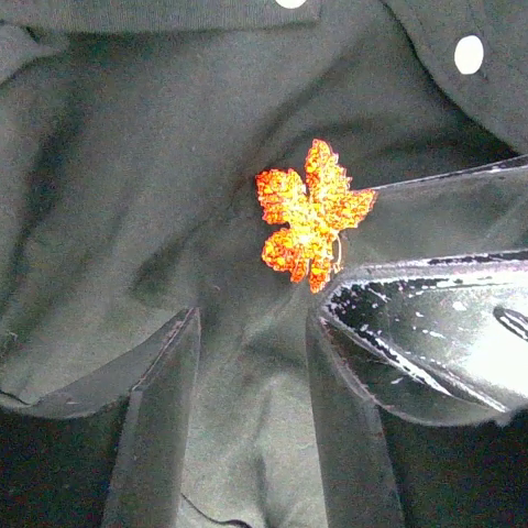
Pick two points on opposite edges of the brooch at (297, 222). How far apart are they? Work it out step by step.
Real size ≈ 4.2 cm
Edges: (262, 258), (346, 176)
Size in the image = √((346 − 262)² + (258 − 176)²) = 117 px
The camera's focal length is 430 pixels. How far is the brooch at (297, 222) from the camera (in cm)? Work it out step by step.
Distance = focal length × real size / size in the image = 430 × 4.2 / 117 = 15.4 cm
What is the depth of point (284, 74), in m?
0.129
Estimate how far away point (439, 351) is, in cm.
9.3
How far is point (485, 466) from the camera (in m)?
0.038
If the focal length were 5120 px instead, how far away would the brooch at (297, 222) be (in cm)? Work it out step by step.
Distance = focal length × real size / size in the image = 5120 × 4.2 / 117 = 183.8 cm
